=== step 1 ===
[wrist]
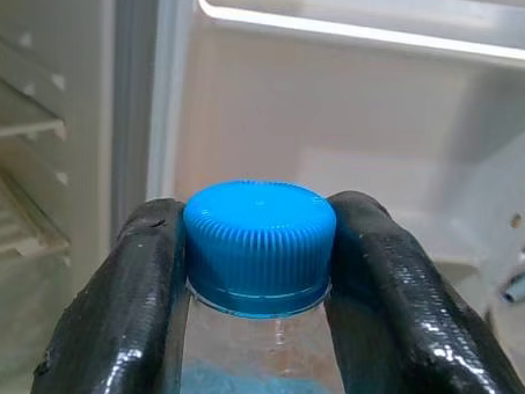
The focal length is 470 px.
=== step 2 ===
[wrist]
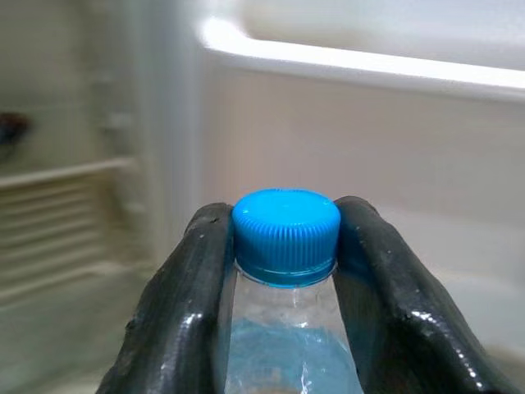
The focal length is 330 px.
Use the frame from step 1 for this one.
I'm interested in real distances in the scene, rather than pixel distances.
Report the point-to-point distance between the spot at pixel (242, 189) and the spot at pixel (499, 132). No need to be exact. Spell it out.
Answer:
Eighteen inches
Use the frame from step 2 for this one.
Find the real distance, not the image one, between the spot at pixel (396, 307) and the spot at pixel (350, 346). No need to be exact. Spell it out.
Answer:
One inch
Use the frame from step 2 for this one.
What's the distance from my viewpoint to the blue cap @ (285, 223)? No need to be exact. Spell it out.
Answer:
Three inches
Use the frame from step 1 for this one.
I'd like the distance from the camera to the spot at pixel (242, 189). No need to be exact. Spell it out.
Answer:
Four inches
